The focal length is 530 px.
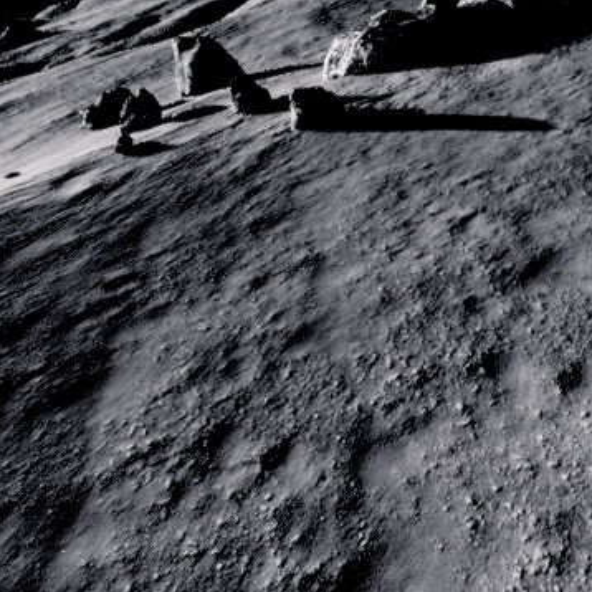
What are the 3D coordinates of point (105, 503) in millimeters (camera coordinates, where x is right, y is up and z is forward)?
(-2613, -2805, 7598)

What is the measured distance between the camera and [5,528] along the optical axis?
7.61 metres

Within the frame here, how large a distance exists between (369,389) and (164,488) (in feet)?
10.4

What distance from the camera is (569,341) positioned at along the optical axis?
7659 millimetres

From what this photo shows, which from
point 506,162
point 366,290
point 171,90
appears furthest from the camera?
point 171,90

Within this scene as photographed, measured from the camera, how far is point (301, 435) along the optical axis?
300 inches

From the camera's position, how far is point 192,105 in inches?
1327

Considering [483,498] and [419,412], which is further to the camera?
[419,412]

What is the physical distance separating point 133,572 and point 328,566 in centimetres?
240

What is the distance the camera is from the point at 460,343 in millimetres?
8155

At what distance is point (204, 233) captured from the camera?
12839mm

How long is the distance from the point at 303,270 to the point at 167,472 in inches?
181

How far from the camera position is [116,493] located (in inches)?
302

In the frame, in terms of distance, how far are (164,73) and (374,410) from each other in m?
59.6

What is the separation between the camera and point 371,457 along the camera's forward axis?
7.08 meters

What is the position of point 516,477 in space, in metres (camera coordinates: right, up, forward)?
(2.59, -2.09, 6.38)

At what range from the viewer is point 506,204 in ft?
35.0

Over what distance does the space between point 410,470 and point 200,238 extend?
7821 mm

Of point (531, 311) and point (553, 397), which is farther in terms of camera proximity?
point (531, 311)

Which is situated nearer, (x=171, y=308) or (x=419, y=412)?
(x=419, y=412)

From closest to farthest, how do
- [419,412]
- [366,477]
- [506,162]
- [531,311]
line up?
1. [366,477]
2. [419,412]
3. [531,311]
4. [506,162]

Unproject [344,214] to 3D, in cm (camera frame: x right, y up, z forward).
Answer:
(112, 191, 1195)

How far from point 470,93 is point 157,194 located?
10.1 meters
